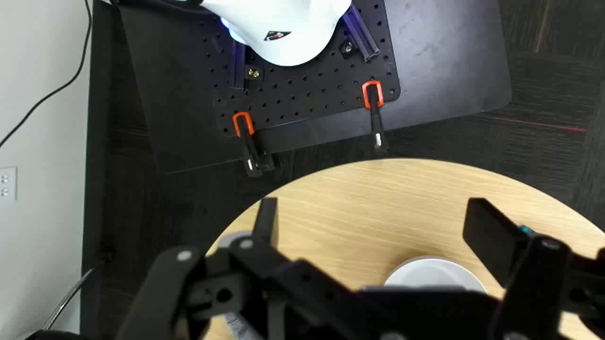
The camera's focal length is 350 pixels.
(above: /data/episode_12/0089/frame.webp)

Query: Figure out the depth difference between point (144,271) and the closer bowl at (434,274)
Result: ~0.979 m
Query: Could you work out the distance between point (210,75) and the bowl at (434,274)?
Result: ~0.508 m
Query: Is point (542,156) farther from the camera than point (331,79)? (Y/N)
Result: Y
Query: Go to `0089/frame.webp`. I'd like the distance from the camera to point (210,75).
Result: ~0.585 m
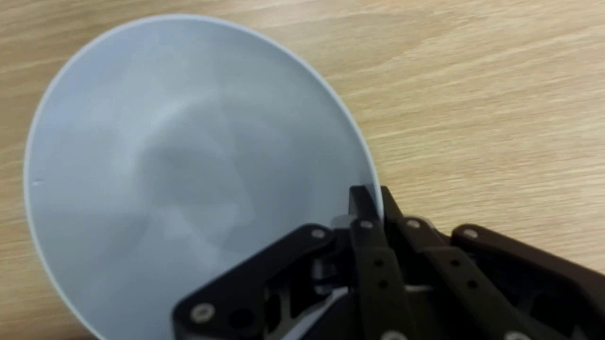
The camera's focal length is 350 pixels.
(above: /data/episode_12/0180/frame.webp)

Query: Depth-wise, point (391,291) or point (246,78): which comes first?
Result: point (391,291)
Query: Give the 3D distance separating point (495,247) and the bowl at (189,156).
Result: ~0.158 m
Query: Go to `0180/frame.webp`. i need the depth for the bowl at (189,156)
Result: ~0.199 m
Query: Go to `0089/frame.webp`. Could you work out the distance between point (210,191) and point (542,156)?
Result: ~1.264 m
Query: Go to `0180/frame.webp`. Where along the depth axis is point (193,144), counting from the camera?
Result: ~0.197 m
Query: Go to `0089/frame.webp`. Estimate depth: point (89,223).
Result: ~1.518 m
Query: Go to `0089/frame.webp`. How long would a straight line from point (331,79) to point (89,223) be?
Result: ~1.434 m
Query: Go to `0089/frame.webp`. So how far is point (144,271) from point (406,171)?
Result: ~1.404 m
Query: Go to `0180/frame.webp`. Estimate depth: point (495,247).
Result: ~0.113 m
